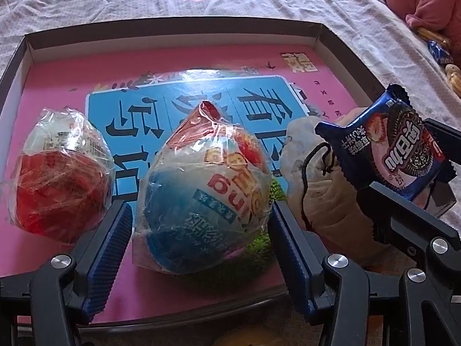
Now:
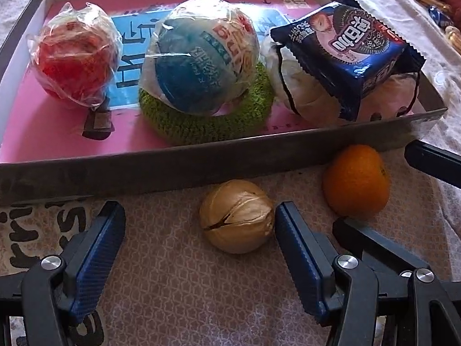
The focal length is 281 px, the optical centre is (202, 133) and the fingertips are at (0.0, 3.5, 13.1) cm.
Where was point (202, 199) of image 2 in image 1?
[210, 344]
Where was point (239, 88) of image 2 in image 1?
[250, 236]
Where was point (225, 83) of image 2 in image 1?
[232, 241]
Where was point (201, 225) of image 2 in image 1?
out of view
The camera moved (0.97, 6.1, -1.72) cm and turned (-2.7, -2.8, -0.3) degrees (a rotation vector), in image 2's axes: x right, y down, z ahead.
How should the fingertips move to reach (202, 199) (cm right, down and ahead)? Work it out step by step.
Match in image 1: (210, 344)
Lens distortion: too large to triangulate
Depth ≈ 13.2 cm
Right of the camera = (x − centre x) × depth ÷ focal length = (202 − 202) × 13.2 ÷ 281 = 0.0 cm
Down from the camera = (y − centre y) × depth ÷ focal length = (199 − 133) × 13.2 ÷ 281 = 3.1 cm
From the fingertips = (right, down, depth) − fingertips = (0.0, 3.1, 13.2) − (0.0, 3.5, 13.1) = (0.0, -0.4, 0.1) cm
If I closed now, would that point be between the fingertips? yes
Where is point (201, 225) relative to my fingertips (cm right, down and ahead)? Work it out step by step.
Match in image 1: out of view, so can't triangulate
Depth ≈ 11.2 cm
Right of the camera = (x − centre x) × depth ÷ focal length = (201 − 202) × 11.2 ÷ 281 = 0.0 cm
Down from the camera = (y − centre y) × depth ÷ focal length = (225 − 133) × 11.2 ÷ 281 = 3.7 cm
From the fingertips = (right, down, depth) − fingertips = (0.0, 3.7, 11.2) − (0.0, 3.5, 13.1) = (0.0, 0.2, -1.9) cm
If I closed now, would that point be between the fingertips? yes
